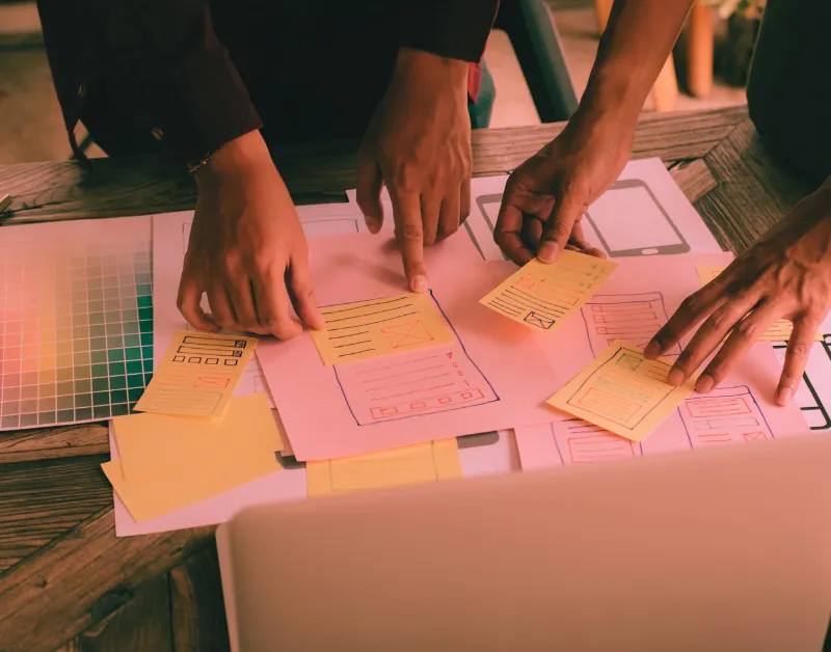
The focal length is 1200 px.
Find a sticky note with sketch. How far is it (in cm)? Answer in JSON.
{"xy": [380, 328], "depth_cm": 92.2}
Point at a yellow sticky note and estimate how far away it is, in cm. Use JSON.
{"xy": [180, 487], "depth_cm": 79.9}
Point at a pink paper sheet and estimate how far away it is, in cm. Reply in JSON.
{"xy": [440, 372], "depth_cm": 88.3}
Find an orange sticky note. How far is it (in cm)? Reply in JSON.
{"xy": [197, 441], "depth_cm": 82.7}
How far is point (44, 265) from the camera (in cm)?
99.1
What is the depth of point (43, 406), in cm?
86.2
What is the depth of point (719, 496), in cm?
62.6
